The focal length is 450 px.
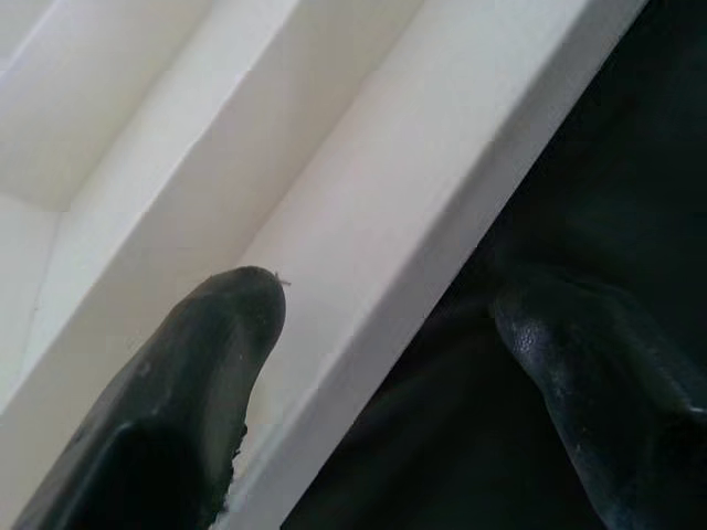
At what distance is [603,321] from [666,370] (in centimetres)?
1.1

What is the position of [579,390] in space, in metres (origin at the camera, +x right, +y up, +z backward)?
(0.035, -0.020, -0.070)

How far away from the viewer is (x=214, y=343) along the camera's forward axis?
0.227 ft

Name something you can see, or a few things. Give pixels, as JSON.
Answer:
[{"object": "cloth", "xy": [597, 188]}]

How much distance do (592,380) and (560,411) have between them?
10 millimetres

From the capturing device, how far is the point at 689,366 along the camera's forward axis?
6.0 centimetres

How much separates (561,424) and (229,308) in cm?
6.0

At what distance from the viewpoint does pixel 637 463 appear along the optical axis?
0.06 m

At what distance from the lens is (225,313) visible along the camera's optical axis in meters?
0.07

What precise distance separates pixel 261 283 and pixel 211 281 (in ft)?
0.05

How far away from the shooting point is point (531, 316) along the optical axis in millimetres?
82

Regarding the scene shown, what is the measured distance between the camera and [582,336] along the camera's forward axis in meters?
0.07

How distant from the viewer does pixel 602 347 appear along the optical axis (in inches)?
2.65

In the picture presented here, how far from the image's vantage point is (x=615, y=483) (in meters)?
0.06

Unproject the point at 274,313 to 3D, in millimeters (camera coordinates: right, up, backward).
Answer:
(-17, -10, -87)
